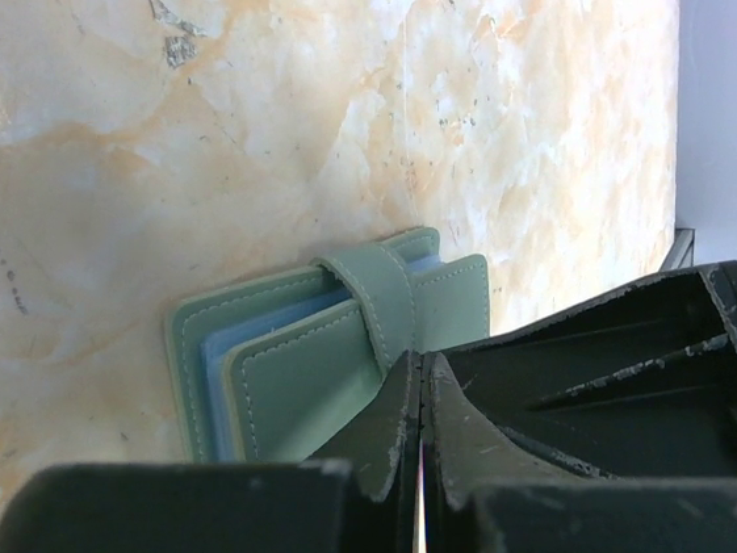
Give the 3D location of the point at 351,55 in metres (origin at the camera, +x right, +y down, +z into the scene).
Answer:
(-0.004, -0.062, 0.163)

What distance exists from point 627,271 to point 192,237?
1.180 feet

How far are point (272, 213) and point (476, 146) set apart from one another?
10.4 centimetres

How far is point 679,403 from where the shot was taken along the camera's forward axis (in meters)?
0.12

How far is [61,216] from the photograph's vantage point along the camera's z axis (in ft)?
0.36

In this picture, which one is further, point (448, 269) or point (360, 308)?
point (448, 269)

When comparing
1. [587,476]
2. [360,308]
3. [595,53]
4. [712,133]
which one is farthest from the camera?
[712,133]

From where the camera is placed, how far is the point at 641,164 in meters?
0.41

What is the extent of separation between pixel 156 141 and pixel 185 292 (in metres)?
0.03

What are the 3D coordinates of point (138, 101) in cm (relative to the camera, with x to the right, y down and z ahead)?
(-4.6, -3.5, 11.9)

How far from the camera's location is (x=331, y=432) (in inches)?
5.56

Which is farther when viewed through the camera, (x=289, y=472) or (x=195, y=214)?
(x=195, y=214)

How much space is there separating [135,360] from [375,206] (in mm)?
84

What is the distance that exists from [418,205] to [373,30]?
57 mm

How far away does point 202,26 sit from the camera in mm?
127

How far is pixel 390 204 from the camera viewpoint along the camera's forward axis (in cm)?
18.4

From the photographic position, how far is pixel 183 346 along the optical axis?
0.13 meters

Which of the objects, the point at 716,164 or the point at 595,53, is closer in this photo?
the point at 595,53

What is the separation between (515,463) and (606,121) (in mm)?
309

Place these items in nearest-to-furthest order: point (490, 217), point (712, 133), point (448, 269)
point (448, 269) → point (490, 217) → point (712, 133)

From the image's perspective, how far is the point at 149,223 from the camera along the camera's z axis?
12.3 cm

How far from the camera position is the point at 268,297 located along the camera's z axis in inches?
5.55

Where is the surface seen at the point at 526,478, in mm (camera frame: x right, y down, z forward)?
(21, 27, 74)
